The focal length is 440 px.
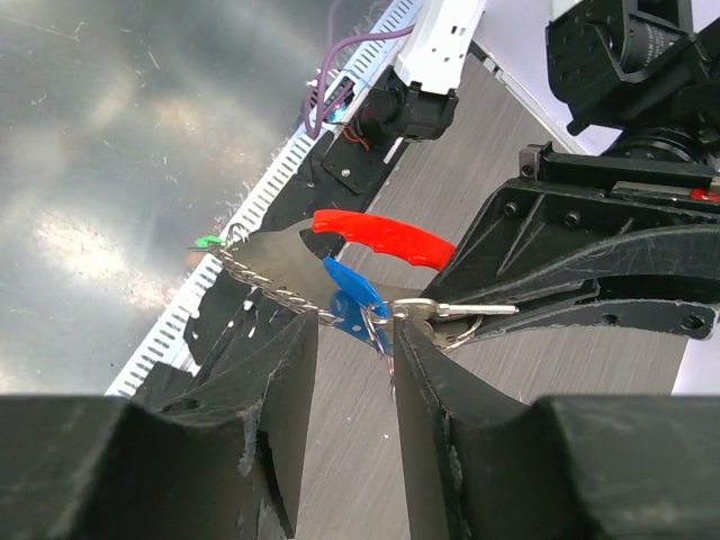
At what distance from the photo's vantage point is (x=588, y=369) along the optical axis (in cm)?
76.1

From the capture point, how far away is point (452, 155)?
68.4 centimetres

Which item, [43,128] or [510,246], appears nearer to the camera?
[510,246]

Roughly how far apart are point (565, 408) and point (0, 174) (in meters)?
0.581

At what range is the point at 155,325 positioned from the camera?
1.628ft

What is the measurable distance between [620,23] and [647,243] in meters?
0.158

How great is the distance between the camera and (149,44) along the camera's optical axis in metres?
0.520

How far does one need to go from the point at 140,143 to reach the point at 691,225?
0.527 metres

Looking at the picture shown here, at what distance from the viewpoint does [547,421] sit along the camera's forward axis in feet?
0.113

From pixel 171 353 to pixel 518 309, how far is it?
0.425 metres

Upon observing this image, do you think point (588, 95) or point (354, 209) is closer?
point (588, 95)

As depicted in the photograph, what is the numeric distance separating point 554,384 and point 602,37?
600 millimetres

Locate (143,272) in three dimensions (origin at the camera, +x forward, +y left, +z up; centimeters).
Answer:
(49.6, 24.7, -0.4)

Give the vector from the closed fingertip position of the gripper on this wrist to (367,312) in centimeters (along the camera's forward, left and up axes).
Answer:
(4.5, -0.5, -0.1)

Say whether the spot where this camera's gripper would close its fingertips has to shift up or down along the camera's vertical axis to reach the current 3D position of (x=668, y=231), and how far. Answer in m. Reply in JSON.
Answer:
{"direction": "up", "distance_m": 0.033}

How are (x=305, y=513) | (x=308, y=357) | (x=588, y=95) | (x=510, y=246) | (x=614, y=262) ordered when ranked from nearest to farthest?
(x=308, y=357) → (x=614, y=262) → (x=510, y=246) → (x=588, y=95) → (x=305, y=513)

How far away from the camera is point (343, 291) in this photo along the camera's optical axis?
211 millimetres

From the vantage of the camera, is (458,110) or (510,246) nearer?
(510,246)

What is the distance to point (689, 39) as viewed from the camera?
8.86 inches

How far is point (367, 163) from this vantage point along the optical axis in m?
0.617

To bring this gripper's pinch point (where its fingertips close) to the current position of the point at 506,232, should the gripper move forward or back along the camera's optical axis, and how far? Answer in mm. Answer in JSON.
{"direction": "forward", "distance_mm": 66}

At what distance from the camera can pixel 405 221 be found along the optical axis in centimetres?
64.0

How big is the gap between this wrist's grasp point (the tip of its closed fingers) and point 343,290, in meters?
0.061

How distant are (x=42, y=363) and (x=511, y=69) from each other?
0.822 m

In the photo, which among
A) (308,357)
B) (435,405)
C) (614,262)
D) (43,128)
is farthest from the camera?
(43,128)

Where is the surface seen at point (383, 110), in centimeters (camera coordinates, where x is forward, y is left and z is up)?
(51.7, -2.5, 18.7)

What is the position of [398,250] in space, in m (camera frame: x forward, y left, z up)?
(0.246, -0.021, 0.011)
